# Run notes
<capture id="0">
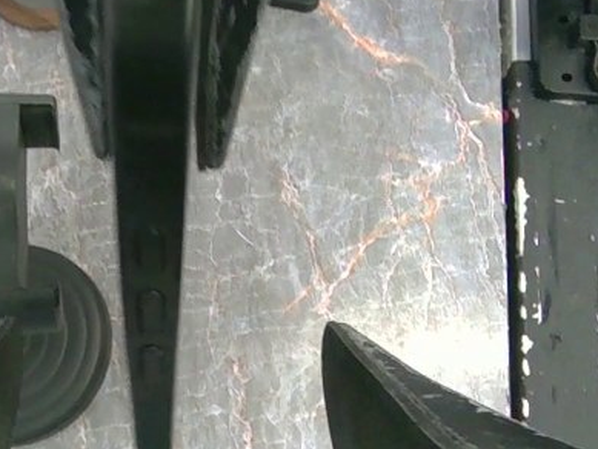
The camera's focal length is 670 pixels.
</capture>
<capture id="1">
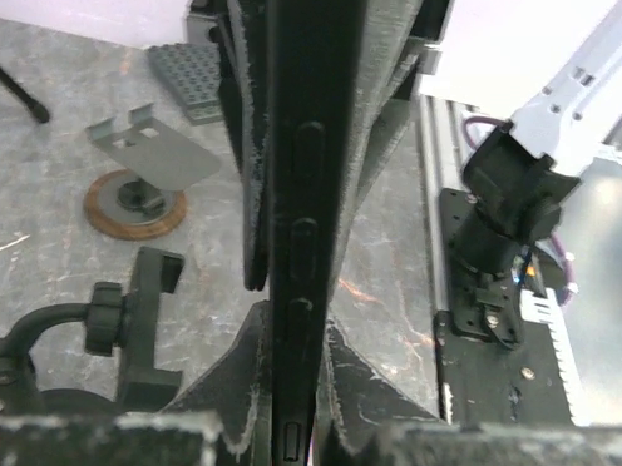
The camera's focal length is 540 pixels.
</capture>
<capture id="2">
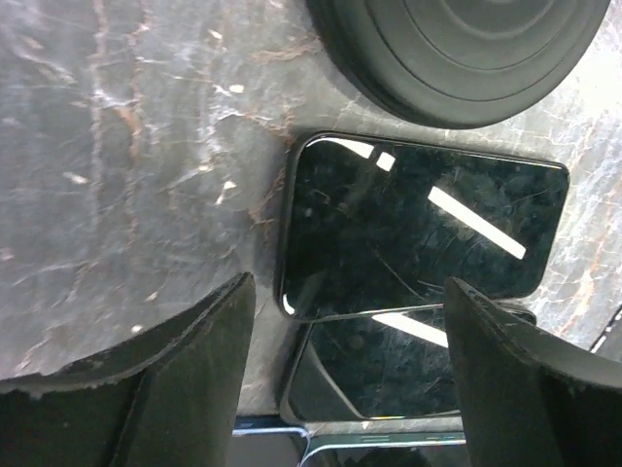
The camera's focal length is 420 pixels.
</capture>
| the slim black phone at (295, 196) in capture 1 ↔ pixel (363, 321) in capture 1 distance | 43cm |
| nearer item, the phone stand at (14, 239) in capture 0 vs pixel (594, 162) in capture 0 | the phone stand at (14, 239) in capture 0 |
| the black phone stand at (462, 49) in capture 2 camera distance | 14cm |
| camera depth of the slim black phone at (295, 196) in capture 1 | 6cm |
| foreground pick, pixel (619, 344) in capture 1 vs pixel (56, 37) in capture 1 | pixel (619, 344) in capture 1 |
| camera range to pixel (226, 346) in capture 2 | 12cm |
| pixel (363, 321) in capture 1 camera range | 48cm |
